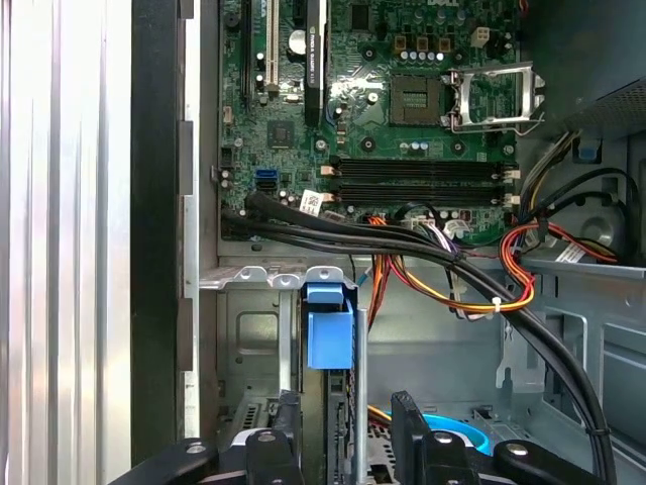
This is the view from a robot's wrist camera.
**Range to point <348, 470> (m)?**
0.198 m

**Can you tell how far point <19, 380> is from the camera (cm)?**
33.4 cm

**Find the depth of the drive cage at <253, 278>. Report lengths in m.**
0.184 m

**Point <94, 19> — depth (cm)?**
33.1 cm

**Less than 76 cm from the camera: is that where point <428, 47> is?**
yes

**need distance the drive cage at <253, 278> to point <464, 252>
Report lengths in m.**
0.212 m

